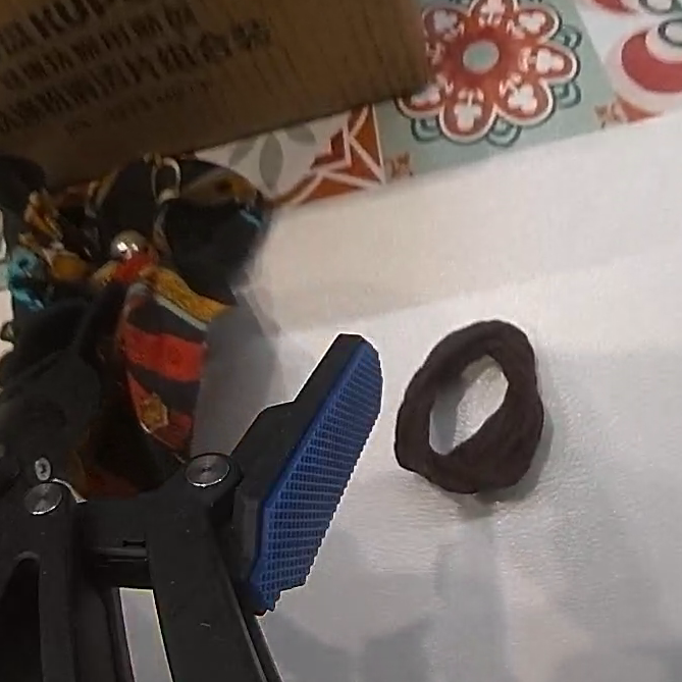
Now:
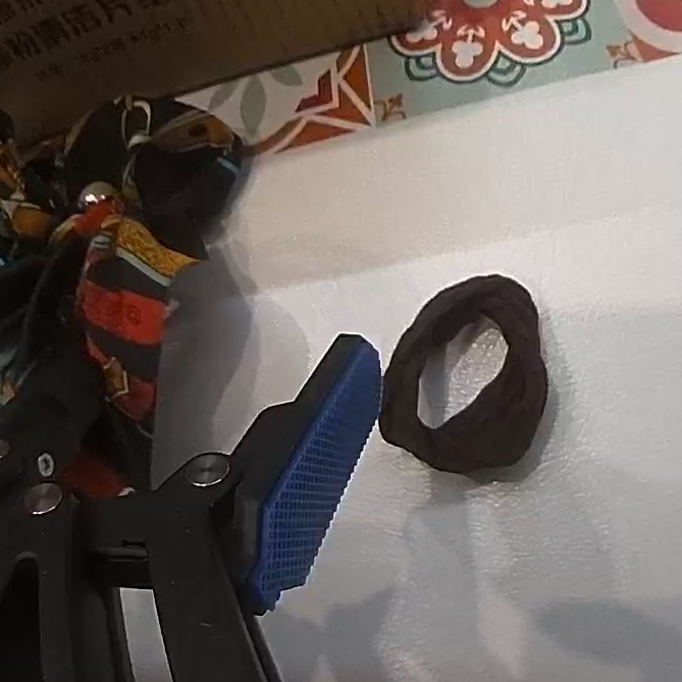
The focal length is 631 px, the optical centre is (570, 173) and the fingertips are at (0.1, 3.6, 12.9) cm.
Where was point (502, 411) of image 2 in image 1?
[504, 438]
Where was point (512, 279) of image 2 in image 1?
[511, 324]
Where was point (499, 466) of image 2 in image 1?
[501, 487]
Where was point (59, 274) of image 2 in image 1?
[100, 318]
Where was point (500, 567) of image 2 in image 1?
[502, 578]
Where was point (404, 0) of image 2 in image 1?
[409, 67]
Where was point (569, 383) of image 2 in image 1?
[564, 414]
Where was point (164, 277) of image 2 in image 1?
[202, 323]
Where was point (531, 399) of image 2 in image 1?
[529, 427]
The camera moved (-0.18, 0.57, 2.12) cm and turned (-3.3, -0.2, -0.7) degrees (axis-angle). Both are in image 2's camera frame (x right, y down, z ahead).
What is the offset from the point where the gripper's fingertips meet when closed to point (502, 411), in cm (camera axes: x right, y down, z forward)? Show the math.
In image 1: (504, 438)
Lens distortion: too large to triangulate
Depth ≈ 14.8 cm
Right of the camera ≈ -1.7 cm
Down from the camera ≈ 5.9 cm
From the fingertips = (right, down, depth) - fingertips = (-1.7, 5.9, 14.8) - (0.1, 3.6, 12.9) = (-1.8, 2.3, 1.9) cm
If I closed now, would that point be between the fingertips? no
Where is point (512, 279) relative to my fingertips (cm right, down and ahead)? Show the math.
In image 1: (511, 324)
Lens distortion: small
Corrected for the turn = (511, 324) rotated by (3.3, 0.2, 0.7) degrees = (512, 285)
Parallax in y = 285 - 279 = 6 px, too small to triangulate
Depth ≈ 16.5 cm
Right of the camera = (x - centre x) · depth / focal length = (512 - 570) · 16.5 / 631 = -1.5 cm
Down from the camera = (y - centre y) · depth / focal length = (279 - 173) · 16.5 / 631 = 2.8 cm
From the fingertips = (right, down, depth) - fingertips = (-1.5, 2.8, 16.5) - (0.1, 3.6, 12.9) = (-1.6, -0.8, 3.6) cm
If I closed now, would that point be between the fingertips? no
